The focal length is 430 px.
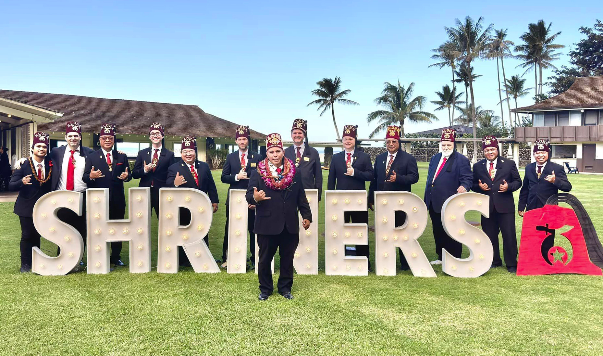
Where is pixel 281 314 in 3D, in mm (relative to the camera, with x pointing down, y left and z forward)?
(1229, 180, 3836)

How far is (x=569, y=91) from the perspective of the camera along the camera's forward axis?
37125mm

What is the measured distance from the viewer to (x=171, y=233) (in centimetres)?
512

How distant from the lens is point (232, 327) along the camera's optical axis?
11.6 feet

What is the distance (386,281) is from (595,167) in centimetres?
3645

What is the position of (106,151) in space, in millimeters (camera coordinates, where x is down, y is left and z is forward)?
(-354, 2609, 5691)

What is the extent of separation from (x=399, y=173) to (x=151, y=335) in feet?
11.8

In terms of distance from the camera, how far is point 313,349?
124 inches

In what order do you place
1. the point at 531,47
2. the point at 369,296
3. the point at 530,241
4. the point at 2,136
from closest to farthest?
1. the point at 369,296
2. the point at 530,241
3. the point at 2,136
4. the point at 531,47

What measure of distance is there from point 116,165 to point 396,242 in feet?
12.4

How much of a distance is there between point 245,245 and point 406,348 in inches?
97.7

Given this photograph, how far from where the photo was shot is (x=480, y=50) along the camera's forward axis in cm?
4353

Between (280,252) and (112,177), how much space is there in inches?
106

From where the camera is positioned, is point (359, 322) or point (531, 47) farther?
point (531, 47)

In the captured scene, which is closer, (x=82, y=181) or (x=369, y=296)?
(x=369, y=296)

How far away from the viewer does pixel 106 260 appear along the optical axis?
16.9ft

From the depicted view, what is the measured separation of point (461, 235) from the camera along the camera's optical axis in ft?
16.5

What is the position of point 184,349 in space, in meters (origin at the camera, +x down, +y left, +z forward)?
(1.27, 0.87, 3.15)

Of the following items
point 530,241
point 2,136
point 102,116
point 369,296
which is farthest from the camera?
point 102,116

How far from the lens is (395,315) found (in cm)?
382

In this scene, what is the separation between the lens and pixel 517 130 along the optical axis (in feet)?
126

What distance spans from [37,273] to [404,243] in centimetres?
439

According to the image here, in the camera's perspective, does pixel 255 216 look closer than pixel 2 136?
Yes
